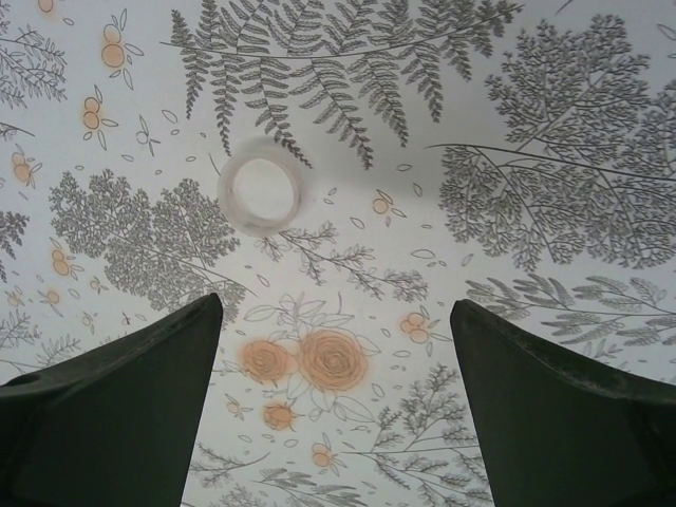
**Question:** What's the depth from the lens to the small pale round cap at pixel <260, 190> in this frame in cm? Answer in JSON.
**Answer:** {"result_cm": 21.5}

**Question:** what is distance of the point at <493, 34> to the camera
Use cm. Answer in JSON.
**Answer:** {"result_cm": 17.2}

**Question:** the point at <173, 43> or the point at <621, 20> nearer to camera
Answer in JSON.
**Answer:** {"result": "point at <621, 20>"}

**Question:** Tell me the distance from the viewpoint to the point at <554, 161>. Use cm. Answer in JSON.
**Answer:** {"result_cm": 18.1}

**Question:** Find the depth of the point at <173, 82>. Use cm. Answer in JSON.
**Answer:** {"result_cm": 20.8}

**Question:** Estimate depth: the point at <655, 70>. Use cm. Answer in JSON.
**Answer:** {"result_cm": 16.4}

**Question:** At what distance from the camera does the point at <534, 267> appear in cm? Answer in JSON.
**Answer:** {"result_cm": 19.6}

